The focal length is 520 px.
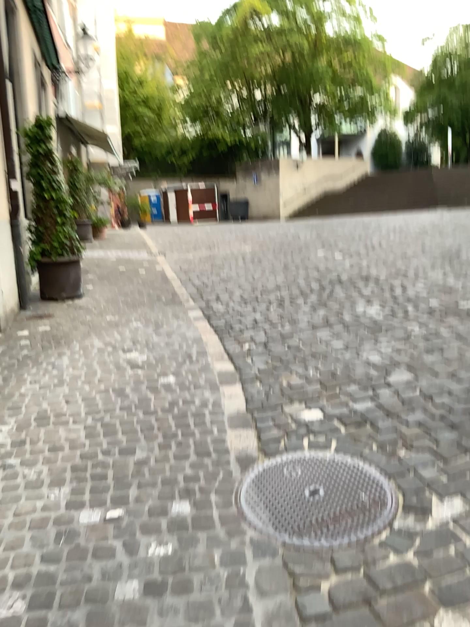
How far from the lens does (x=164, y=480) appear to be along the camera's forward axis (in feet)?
8.34

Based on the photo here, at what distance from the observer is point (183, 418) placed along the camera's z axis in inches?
125

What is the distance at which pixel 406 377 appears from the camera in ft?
11.9

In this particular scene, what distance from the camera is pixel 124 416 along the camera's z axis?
3182 mm

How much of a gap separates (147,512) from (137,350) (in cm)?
223

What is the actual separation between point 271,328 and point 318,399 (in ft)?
5.36

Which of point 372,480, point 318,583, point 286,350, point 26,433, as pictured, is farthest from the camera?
point 286,350

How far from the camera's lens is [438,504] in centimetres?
227

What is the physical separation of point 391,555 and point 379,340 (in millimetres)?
2623

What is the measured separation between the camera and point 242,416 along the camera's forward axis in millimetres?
3225

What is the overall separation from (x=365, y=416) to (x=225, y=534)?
1301 millimetres

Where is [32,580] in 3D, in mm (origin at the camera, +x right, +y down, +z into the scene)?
(-747, 984, 1913)

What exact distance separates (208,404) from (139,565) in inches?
57.4

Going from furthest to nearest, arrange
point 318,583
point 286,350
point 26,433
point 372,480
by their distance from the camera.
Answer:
point 286,350 → point 26,433 → point 372,480 → point 318,583

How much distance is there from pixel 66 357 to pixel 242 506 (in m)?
2.45

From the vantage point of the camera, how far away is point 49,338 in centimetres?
480

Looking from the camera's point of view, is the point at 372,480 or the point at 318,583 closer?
the point at 318,583

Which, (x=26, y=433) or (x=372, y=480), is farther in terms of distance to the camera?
(x=26, y=433)

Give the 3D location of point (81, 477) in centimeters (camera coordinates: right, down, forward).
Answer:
(-76, 81, 255)

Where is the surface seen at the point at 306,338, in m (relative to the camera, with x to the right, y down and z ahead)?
(0.63, 0.24, 4.68)

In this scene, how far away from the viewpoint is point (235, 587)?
6.14 ft

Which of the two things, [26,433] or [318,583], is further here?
[26,433]

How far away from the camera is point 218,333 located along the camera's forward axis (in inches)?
193
